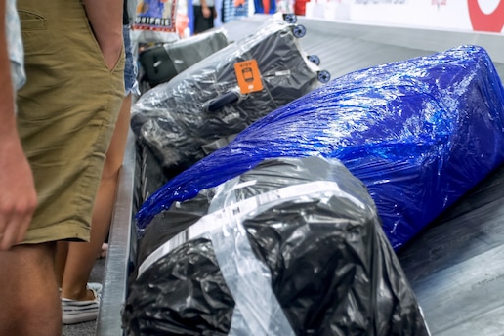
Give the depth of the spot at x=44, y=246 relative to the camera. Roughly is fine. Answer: 167 cm
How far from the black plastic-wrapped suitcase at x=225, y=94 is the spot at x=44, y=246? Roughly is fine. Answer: 118 cm
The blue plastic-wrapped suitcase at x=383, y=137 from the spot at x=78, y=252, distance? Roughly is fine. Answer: 82 cm
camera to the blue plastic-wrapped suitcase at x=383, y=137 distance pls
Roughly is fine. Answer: 194 cm
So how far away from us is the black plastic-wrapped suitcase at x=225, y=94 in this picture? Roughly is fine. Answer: 276 cm
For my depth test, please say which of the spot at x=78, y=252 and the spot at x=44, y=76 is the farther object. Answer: The spot at x=78, y=252
